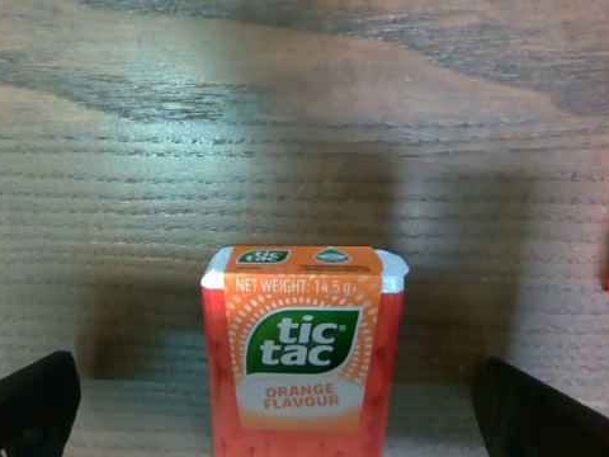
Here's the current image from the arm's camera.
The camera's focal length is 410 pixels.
[INFO] distance pixel (444, 298) to the orange candy box at (307, 349) (millimeters): 35
[INFO] line length pixel (572, 251) to pixel (249, 216) (millimeters): 70
[INFO] the orange candy box at (307, 349) depth estimate (millimeters): 80
[INFO] pixel (444, 298) depth estimate (millimeters): 95
